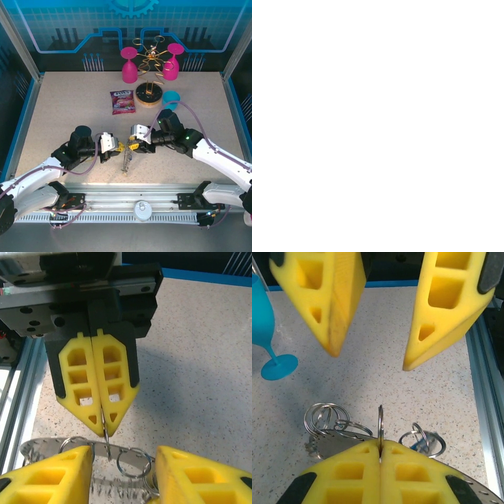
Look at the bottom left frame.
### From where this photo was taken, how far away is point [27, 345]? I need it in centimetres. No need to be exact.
Approximately 38 centimetres.

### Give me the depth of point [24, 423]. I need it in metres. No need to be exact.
Approximately 0.30 metres.

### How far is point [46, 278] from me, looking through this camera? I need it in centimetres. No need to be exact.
Approximately 11 centimetres.

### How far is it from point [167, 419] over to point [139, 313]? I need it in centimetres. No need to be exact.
Approximately 23 centimetres.

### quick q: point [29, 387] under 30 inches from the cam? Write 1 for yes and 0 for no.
1

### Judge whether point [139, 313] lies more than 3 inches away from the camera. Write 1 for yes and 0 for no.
1

